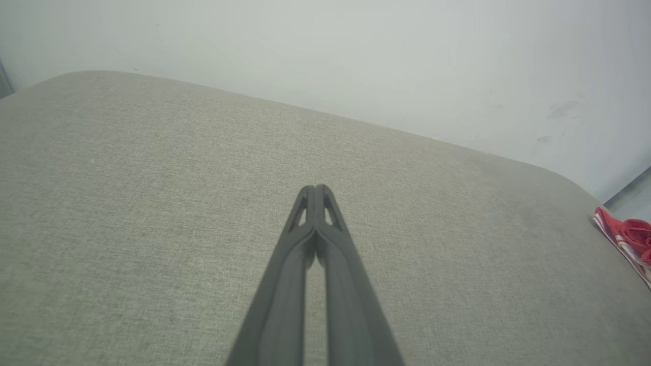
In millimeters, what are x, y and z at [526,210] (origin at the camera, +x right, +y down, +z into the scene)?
(304, 58, 368)

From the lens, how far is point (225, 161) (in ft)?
0.93

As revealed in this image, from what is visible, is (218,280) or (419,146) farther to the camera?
(419,146)

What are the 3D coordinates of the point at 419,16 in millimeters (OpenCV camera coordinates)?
(206, -339, 539)

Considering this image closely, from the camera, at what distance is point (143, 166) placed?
248 millimetres

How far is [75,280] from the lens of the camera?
159 mm

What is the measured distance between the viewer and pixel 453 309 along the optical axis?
218 mm

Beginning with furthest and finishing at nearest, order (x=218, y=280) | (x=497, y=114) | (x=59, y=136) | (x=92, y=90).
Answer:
1. (x=497, y=114)
2. (x=92, y=90)
3. (x=59, y=136)
4. (x=218, y=280)

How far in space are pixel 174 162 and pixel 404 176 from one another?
0.29m

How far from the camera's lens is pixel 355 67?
23.66 inches

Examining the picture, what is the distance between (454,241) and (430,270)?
0.06 metres

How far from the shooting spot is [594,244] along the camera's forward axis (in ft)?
1.15

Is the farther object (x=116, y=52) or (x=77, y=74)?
(x=116, y=52)

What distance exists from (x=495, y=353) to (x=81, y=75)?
645 mm

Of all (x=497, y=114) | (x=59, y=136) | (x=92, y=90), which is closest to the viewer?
(x=59, y=136)

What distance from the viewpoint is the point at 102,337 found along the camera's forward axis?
14.2cm

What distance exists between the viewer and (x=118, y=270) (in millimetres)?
171

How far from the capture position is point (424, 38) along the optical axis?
56.6cm

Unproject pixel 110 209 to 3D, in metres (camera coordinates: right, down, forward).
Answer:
(-0.178, 0.032, 0.203)

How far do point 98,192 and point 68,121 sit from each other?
0.467 ft

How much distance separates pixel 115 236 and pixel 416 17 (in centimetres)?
63.6

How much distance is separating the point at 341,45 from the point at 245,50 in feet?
0.71

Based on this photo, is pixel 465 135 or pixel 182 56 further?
pixel 465 135
